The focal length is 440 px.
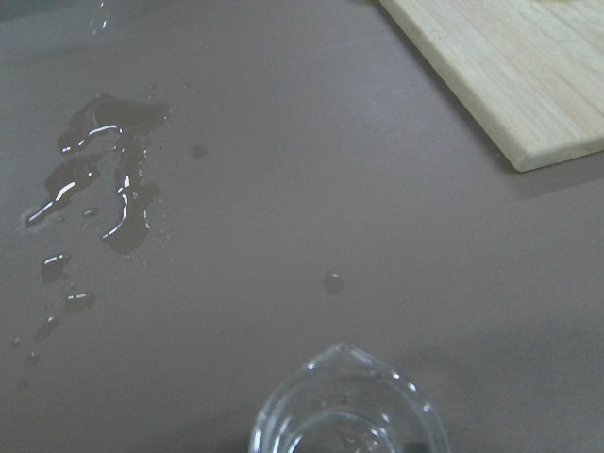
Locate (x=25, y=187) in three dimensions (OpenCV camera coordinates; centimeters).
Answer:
(-19.7, -2.7, 31.0)

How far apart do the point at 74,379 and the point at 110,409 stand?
2.7 centimetres

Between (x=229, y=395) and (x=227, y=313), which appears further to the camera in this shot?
(x=227, y=313)

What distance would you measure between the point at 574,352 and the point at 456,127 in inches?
6.55

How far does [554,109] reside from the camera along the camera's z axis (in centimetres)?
28.8

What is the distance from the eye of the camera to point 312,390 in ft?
0.600

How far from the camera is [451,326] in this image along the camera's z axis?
0.222 metres

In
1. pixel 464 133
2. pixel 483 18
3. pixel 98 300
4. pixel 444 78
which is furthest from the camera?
pixel 483 18

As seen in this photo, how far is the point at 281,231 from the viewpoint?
0.877 feet

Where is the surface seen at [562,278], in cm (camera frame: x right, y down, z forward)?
(13.9, 2.9, 23.3)

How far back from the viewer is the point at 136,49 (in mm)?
412

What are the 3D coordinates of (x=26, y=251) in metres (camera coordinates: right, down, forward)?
(-0.174, 0.017, 0.274)

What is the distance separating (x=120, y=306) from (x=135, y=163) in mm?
116

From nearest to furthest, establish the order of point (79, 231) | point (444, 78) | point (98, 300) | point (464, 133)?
point (98, 300) < point (79, 231) < point (464, 133) < point (444, 78)

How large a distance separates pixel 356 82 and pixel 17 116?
282 millimetres

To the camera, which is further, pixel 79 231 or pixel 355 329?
pixel 79 231

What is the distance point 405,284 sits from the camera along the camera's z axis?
239 millimetres

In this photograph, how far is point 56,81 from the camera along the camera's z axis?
390mm

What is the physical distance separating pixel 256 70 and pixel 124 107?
114mm

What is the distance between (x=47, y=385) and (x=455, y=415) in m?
0.200

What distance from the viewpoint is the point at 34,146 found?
1.105 feet

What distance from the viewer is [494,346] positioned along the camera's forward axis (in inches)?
8.43
